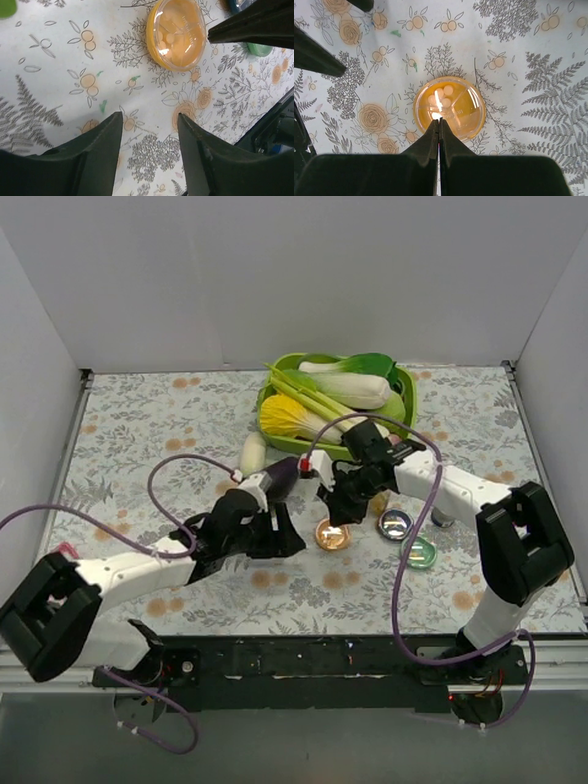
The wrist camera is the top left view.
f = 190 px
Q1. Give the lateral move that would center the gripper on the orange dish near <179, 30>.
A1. right: 3.0 centimeters

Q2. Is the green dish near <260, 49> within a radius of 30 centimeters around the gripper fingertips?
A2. yep

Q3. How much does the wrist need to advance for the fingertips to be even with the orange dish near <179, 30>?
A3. 9.7 centimeters

